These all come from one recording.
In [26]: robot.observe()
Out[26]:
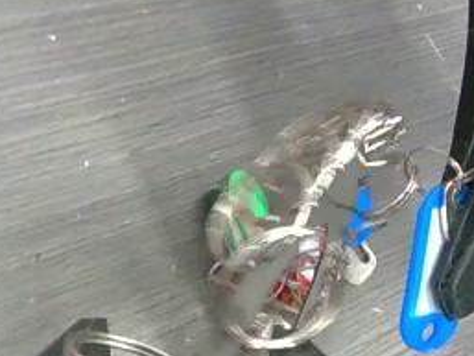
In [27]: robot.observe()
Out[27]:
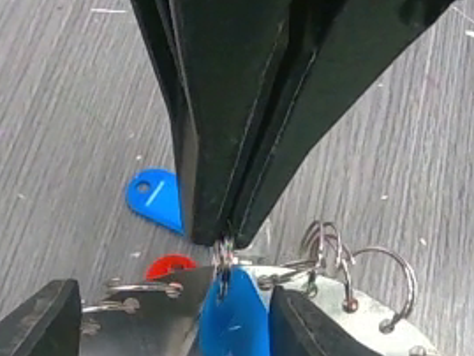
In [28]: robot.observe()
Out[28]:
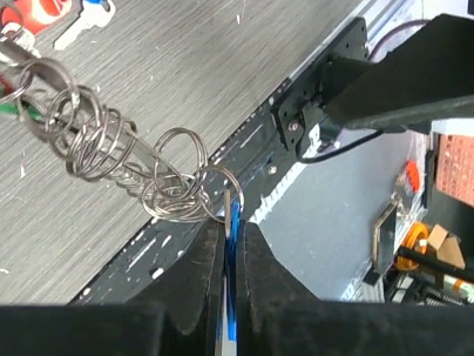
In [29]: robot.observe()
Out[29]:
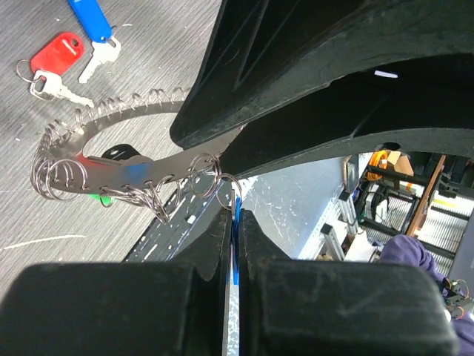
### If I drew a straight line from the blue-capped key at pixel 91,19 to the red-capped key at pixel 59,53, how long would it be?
roughly 0.042 metres

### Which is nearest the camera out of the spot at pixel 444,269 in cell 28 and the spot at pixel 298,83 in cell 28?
the spot at pixel 298,83 in cell 28

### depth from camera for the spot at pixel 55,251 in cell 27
roughly 0.269 metres

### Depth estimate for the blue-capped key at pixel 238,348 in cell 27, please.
roughly 0.144 metres

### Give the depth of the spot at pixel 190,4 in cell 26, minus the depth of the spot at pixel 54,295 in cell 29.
0.289 metres

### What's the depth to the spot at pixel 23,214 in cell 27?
roughly 0.277 metres

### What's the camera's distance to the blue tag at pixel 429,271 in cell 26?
roughly 0.199 metres

